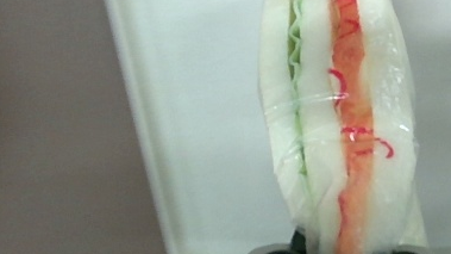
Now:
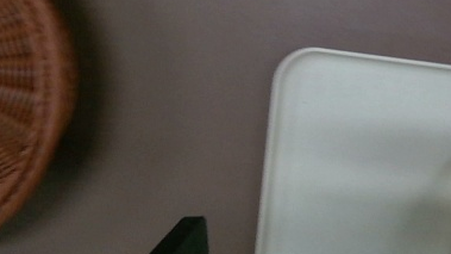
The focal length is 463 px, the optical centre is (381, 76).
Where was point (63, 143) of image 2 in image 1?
out of view
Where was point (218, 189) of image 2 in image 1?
[79, 114]
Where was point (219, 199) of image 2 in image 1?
[85, 128]
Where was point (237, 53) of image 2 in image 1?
out of view
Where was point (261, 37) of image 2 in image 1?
out of view
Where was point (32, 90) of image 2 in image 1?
out of view
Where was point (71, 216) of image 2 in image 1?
out of view
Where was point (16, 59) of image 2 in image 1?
out of view
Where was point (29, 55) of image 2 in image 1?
out of view
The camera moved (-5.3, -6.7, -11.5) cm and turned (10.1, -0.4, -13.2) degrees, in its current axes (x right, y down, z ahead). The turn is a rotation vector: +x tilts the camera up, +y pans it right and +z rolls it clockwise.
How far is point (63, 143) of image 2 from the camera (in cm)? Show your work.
Match in image 1: out of view, so can't triangulate
Depth by eye ~ 40.2 cm
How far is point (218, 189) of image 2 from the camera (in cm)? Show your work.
Match in image 1: (79, 114)
Lens distortion: small
Corrected for the turn = (79, 114) rotated by (-10.1, 0.4, 13.2) degrees = (68, 125)
Disparity in x = 68 - 218 = -150 px
Pixels from centre = 68 - 381 = -313 px
Depth = (focal length * move right - pixels from centre * move ahead) / disparity = (463 * (-5.3) - (-313) * (-11.5)) / (-150) = (-2453.9 - 3599.5) / (-150) = -6053.4 / (-150) = 40.4 cm
